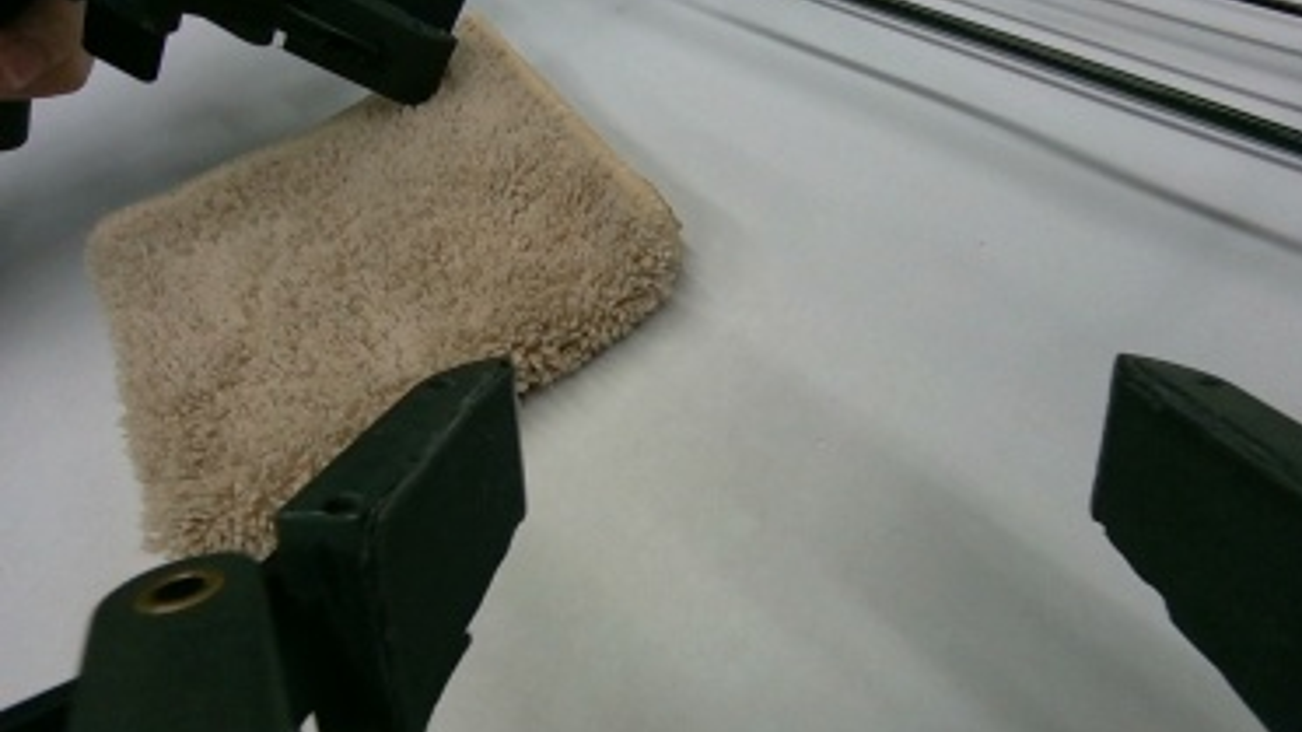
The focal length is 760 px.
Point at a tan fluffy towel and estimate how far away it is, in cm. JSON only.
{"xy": [435, 236], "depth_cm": 18.9}
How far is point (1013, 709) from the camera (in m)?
0.122
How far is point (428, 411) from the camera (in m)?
0.082
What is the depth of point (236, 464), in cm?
16.1
